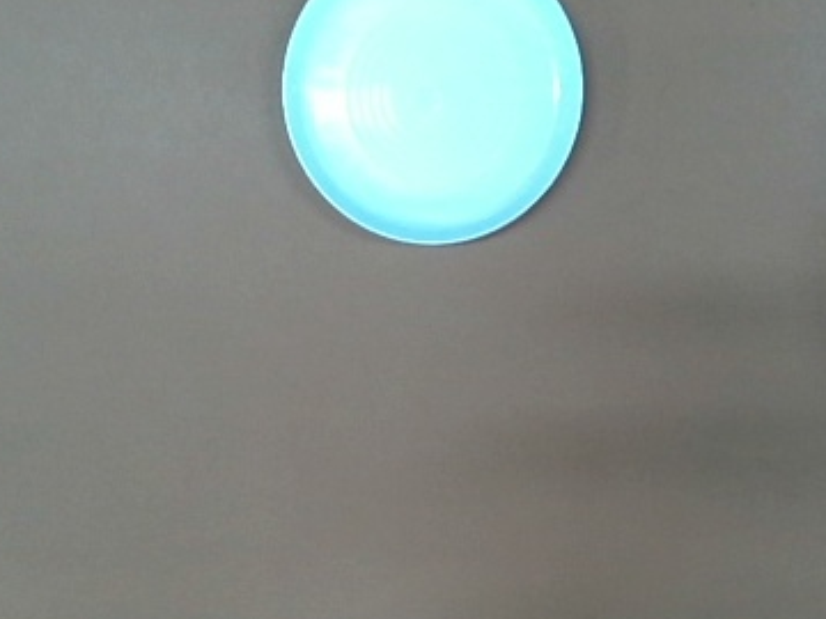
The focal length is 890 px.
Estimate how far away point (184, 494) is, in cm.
62.2
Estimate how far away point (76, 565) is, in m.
0.63
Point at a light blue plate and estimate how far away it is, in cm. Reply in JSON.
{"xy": [434, 79], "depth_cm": 55.6}
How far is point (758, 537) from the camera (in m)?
0.62
